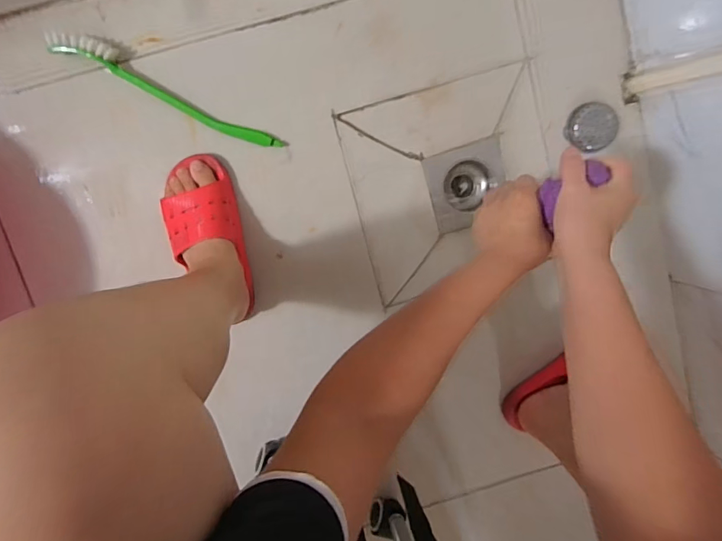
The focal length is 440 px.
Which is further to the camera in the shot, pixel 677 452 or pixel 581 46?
pixel 581 46

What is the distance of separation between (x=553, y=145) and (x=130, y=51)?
64.2 centimetres

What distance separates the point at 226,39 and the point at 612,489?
662 mm

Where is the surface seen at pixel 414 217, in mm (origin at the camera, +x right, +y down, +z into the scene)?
(79, -87, 705)

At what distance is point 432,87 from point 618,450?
0.515 meters

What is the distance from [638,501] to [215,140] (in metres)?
0.592

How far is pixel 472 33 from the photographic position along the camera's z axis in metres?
0.666

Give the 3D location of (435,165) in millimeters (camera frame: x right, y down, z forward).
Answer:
(111, -165, 693)

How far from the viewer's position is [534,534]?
0.834 meters

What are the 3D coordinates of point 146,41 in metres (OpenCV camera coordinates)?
(-0.302, -0.323, 0.572)

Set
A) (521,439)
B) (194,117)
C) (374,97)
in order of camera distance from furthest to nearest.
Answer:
1. (521,439)
2. (374,97)
3. (194,117)

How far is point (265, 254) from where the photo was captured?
66.0 cm

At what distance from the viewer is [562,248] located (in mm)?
439

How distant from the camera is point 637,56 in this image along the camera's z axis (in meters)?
0.725

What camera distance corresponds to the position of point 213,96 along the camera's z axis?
2.010ft

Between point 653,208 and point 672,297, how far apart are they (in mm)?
160

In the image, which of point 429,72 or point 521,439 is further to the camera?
point 521,439

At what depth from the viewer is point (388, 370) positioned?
1.178ft

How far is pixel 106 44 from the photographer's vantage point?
54.3 centimetres

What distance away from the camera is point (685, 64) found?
650 millimetres

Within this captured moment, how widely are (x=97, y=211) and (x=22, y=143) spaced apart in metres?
0.137

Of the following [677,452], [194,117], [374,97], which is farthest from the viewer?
[374,97]

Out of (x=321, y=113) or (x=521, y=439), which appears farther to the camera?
(x=521, y=439)
